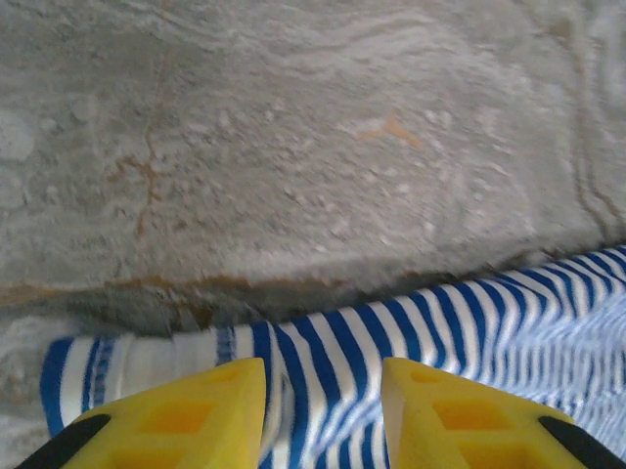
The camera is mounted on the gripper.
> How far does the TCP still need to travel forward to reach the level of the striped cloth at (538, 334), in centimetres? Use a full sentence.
Looking down the gripper's axis, the fingertips are behind the striped cloth by 4.6 centimetres.
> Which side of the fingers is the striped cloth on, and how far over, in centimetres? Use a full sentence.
To line the gripper up with the striped cloth, it needs to move 8.1 centimetres right.
